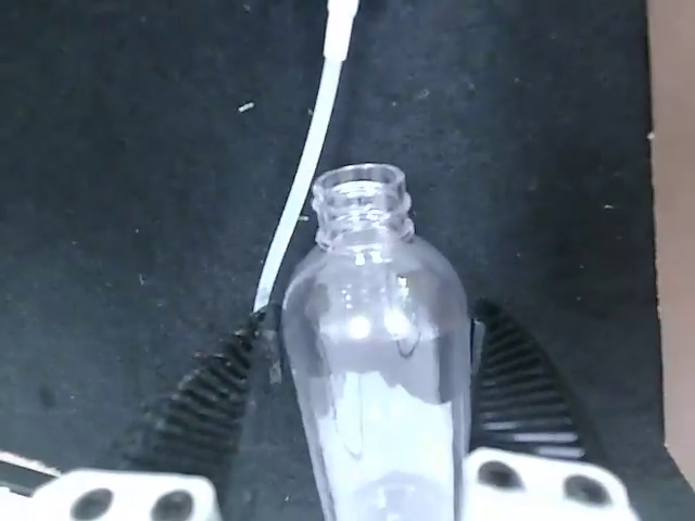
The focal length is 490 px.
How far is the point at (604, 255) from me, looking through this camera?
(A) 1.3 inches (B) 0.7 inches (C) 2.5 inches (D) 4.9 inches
D
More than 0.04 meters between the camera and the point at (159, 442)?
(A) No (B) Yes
B
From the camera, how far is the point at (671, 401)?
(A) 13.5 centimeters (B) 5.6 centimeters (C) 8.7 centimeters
A
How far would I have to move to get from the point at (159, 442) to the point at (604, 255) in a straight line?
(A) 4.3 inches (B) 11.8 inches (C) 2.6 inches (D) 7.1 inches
A
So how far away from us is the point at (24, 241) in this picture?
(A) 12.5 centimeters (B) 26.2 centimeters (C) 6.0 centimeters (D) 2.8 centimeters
A
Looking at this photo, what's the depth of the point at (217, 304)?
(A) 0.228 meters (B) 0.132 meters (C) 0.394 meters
B
